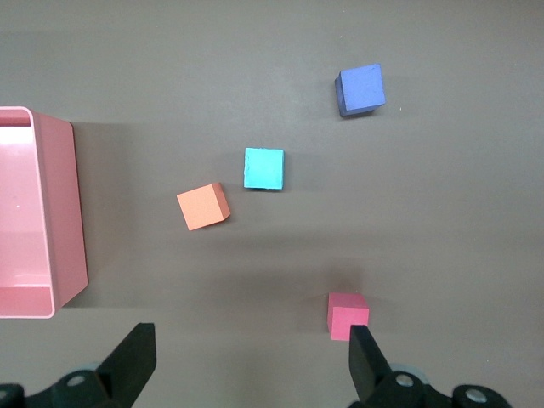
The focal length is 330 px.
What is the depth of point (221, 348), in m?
0.614
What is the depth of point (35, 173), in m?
0.578
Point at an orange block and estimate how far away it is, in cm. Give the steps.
Location: (205, 207)
Edge pixels: (183, 213), (225, 199)
Apparent size = √((225 − 183)² + (213 − 199)²) = 44 px
Actual size ≈ 7.1 cm
Distance = focal length × actual size ÷ apparent size = 330 × 7.1 ÷ 44 = 53.2 cm
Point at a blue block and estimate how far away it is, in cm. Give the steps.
Location: (359, 85)
Edge pixels: (336, 94), (382, 86)
Apparent size = √((382 − 336)² + (94 − 86)²) = 47 px
Actual size ≈ 6.9 cm
Distance = focal length × actual size ÷ apparent size = 330 × 6.9 ÷ 47 = 48.4 cm
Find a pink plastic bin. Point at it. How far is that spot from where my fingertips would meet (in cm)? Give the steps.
Where the fingertips would meet: pixel (253, 332), depth ≈ 16.4 cm
Pink plastic bin: pixel (31, 271), depth ≈ 60.5 cm
Ahead = object depth − fingertip depth = 60.5 − 16.4 = 44.1 cm
Right of the fingertips ≈ -44.2 cm
Down from the fingertips ≈ 5.6 cm
Total distance = √(ahead² + right² + down²) = √(44.1² + (-44.2)² + 5.6²) = 62.7 cm
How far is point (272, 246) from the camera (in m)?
0.582
